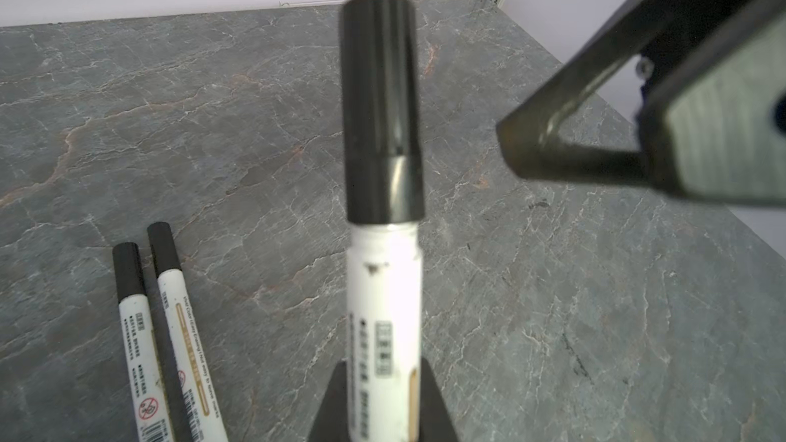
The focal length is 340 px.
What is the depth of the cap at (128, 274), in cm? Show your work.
Real size ≈ 3.2 cm
Edges: (122, 243), (132, 295)
Size in the image = √((132 − 122)² + (295 − 243)²) = 53 px
Distance from the camera = focal length × real size / size in the image = 340 × 3.2 / 53 = 20.5 cm
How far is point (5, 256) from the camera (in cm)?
19.8
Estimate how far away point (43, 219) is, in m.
0.214
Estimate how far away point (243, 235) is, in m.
0.242
